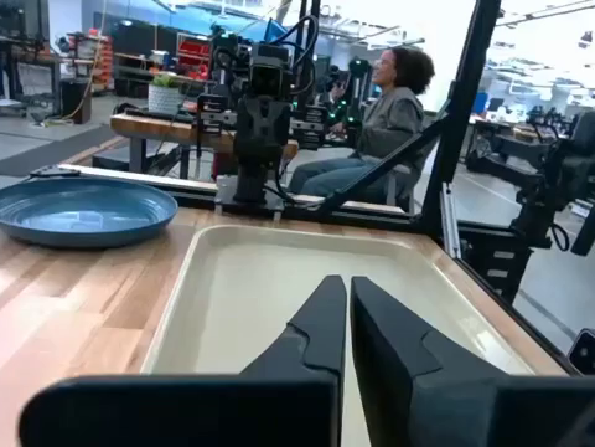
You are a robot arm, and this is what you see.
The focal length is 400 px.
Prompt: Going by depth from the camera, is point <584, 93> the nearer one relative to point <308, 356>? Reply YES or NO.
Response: NO

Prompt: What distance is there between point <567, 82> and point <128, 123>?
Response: Straight-line distance, point <567, 82> to point <128, 123>: 4.92 m.

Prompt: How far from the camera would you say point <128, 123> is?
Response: The depth of point <128, 123> is 1.69 m.

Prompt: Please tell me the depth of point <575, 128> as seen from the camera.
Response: The depth at point <575, 128> is 0.74 m.

